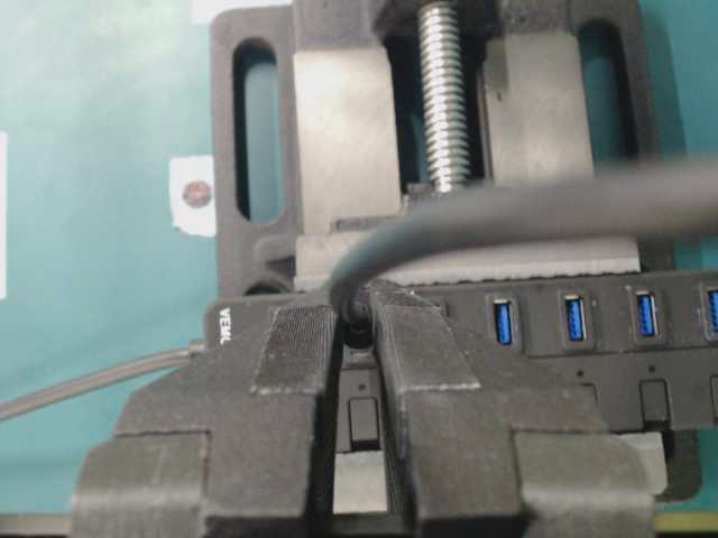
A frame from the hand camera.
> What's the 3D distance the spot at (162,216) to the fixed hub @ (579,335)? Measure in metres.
0.155 m.
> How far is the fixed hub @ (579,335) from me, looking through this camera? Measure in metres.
0.210 m.
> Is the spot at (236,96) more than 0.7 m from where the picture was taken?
No.
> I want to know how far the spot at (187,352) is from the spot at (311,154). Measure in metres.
0.078 m.
